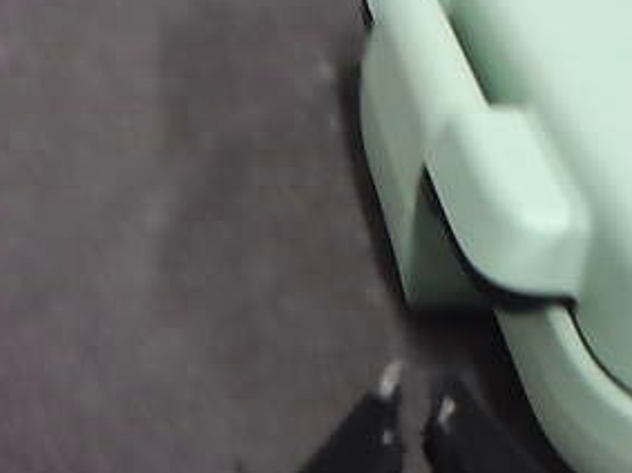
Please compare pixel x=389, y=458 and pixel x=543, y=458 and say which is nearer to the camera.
pixel x=389, y=458
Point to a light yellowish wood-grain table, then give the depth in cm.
no light yellowish wood-grain table in this image
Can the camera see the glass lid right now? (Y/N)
N
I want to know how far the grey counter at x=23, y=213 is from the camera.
approx. 32.1 cm
